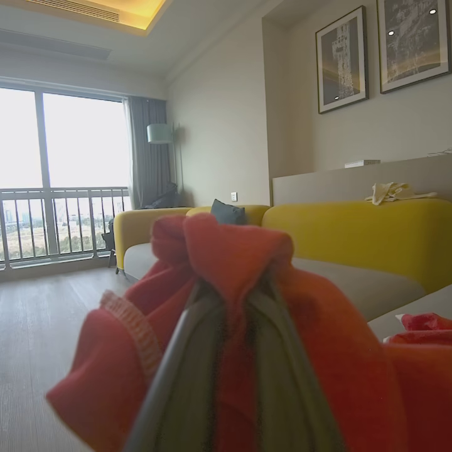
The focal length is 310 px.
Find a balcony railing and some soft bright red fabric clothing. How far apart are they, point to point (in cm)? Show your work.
Balcony railing: pixel (21, 225), depth ~ 306.9 cm
Soft bright red fabric clothing: pixel (434, 330), depth ~ 53.5 cm
Offset across the image ~ 259.1 cm
Depth offset = 306.9 - 53.5 = 253.4 cm
Distance = sqrt(offset across the image**2 + depth offset**2) = sqrt(259.1**2 + 253.4**2) = 362.4 cm
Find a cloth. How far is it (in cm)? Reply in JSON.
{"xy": [389, 192], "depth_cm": 142.7}
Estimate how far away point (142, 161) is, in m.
3.557
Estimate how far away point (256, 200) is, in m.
2.534
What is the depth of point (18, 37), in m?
2.655
